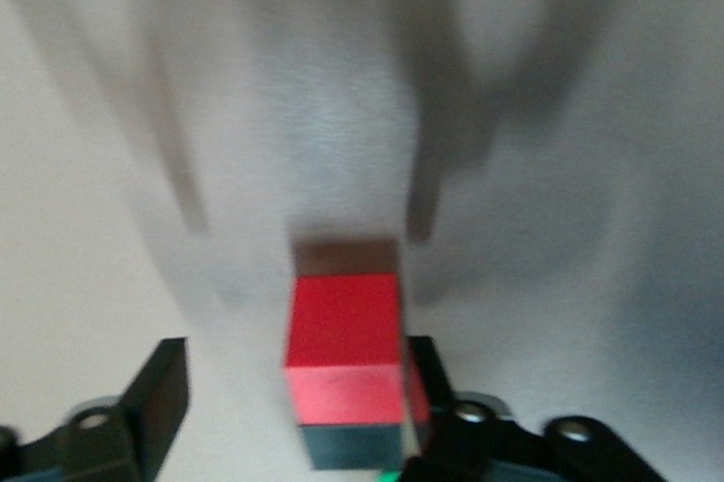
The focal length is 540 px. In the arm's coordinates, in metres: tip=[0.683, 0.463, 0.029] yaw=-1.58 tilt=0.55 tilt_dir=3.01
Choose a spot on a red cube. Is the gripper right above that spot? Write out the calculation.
Red cube: pixel (343, 344)
Where the gripper would land: (297, 358)
Gap right in the image ≈ 0.014 m
Gap up in the image ≈ 0.005 m
Image right, in the arm's axes = (cos(yaw), sin(yaw)) = (cos(-1.58), sin(-1.58)) = (-0.009, -1.000)
Image up, in the arm's axes = (-sin(yaw), cos(yaw)) = (1.000, -0.009)
Move = gap right × image right + gap up × image up = 0.014 × (-0.009, -1.000) + 0.005 × (1.000, -0.009) = (0.005, -0.014) m
Target = tip + move = (0.683, 0.463) + (0.005, -0.014) = (0.688, 0.449) m
Length of the move = √(0.005² + (-0.014)²) = 0.015 m
Lined up (within 0.02 m)? 0.015 < 0.02, so yes
